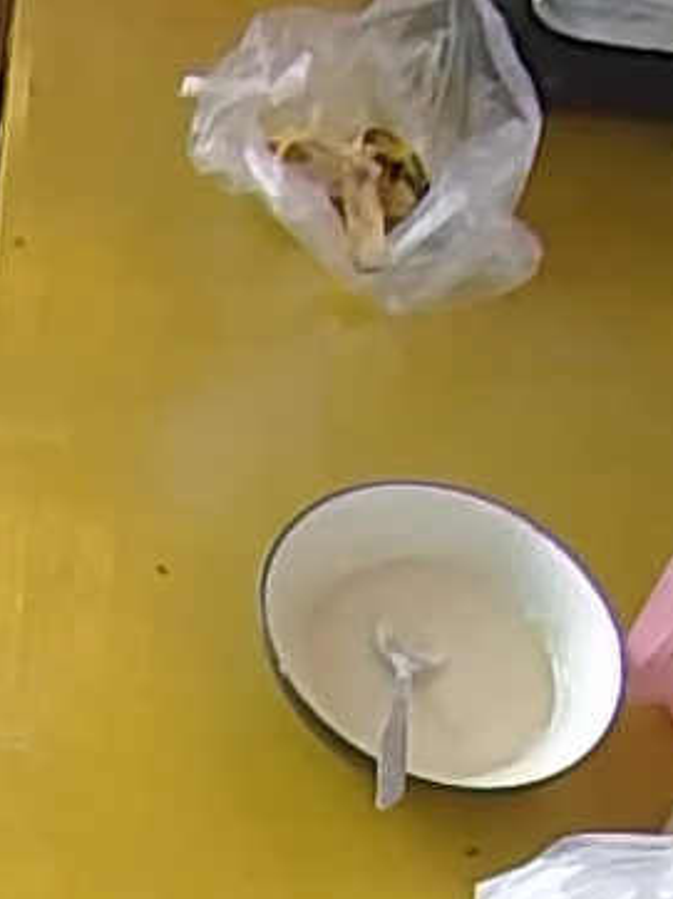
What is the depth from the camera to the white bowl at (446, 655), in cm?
74.1
